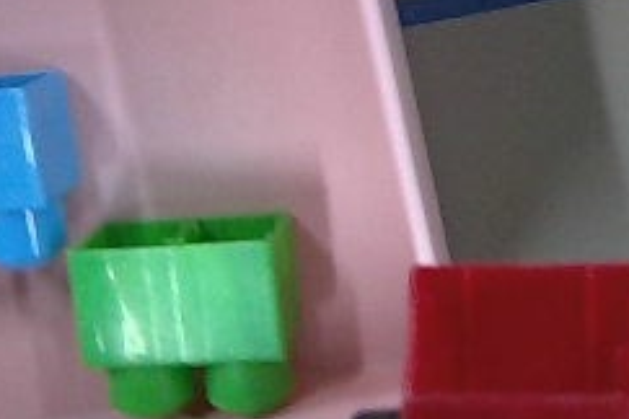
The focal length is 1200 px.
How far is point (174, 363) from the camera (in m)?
0.37
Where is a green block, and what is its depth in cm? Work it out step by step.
Position in the image: (172, 296)
Edges: (77, 320), (292, 314)
Apparent size = √((292 − 77)² + (320 − 314)²) = 215 px
Physical size ≈ 6.5 cm
Distance = focal length × physical size ÷ apparent size = 1200 × 6.5 ÷ 215 = 36.3 cm
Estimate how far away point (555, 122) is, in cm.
38.5
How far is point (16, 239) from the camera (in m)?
0.37
